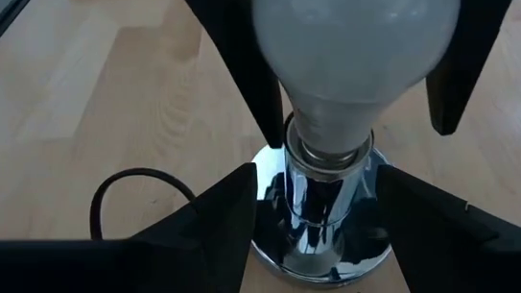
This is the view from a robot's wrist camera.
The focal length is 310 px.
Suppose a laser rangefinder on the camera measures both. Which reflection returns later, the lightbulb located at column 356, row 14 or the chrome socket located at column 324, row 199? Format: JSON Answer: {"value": "the chrome socket"}
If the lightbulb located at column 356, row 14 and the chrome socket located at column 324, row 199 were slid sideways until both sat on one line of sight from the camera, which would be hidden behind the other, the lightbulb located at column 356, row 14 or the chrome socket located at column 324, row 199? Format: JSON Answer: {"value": "the chrome socket"}
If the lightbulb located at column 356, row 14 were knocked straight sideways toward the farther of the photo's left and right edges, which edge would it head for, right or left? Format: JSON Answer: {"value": "left"}
